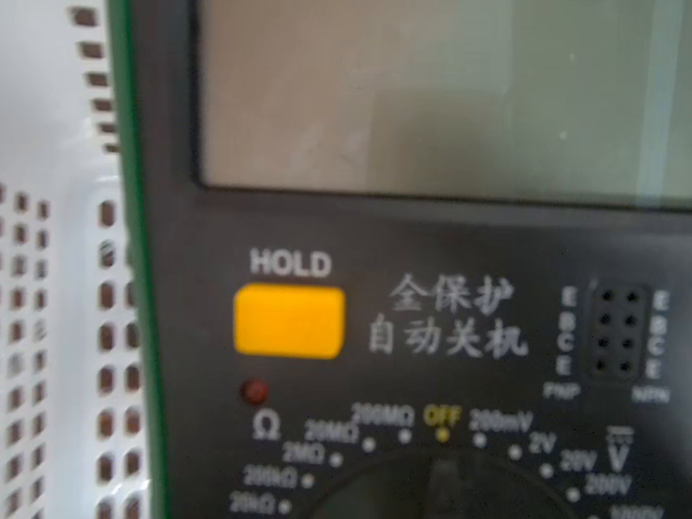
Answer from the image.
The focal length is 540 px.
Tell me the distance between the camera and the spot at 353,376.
It's about 0.066 meters away.
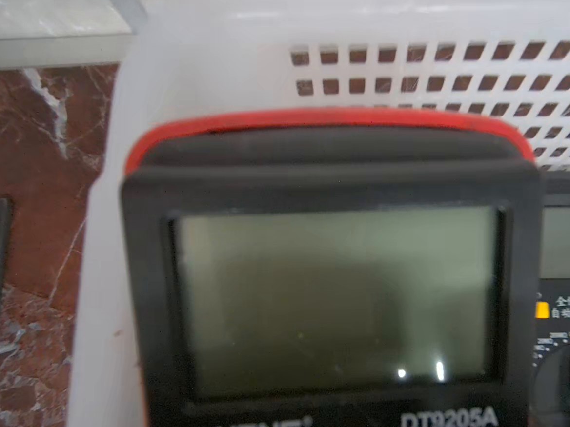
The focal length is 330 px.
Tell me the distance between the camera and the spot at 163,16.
It's about 0.116 meters away.
